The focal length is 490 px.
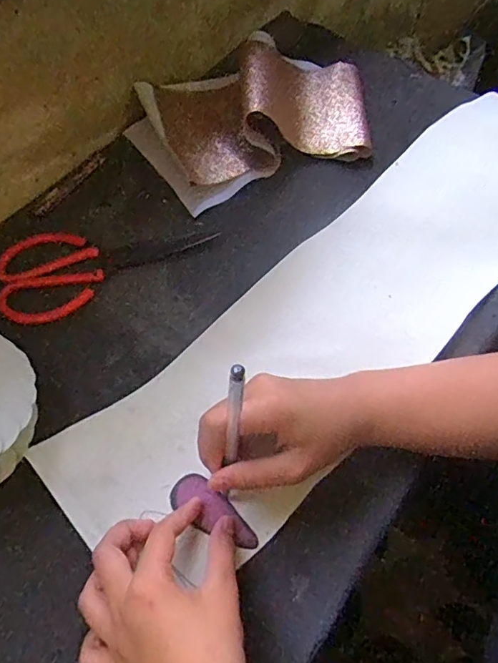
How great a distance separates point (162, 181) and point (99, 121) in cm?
9.6

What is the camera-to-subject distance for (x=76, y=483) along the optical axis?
14.51 inches

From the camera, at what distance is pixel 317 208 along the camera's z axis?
52.8cm

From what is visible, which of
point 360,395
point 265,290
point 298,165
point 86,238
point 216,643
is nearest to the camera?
point 216,643

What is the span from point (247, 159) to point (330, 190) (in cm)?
9.8

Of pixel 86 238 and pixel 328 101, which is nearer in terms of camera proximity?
pixel 86 238

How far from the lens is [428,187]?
0.507 meters

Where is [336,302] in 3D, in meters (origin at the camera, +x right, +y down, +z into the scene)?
(0.079, -0.029, 0.446)

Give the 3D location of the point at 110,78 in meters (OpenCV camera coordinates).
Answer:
(-0.146, -0.268, 0.500)

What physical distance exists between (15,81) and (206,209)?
207 mm

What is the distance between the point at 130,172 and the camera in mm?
531

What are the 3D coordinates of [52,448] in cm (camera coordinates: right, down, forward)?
(-14.8, 8.6, 37.7)

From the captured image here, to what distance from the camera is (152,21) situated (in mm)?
500

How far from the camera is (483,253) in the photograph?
1.565 feet

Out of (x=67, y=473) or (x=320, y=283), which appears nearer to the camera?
(x=67, y=473)

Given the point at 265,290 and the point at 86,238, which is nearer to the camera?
the point at 265,290

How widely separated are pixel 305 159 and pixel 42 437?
1.243ft

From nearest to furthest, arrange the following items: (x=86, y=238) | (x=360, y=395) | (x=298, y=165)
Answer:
(x=360, y=395) < (x=86, y=238) < (x=298, y=165)

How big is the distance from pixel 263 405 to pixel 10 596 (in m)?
0.211

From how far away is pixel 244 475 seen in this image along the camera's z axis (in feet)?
1.070

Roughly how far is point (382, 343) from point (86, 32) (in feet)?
1.315

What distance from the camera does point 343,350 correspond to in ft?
1.404

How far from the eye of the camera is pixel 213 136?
52.2 cm
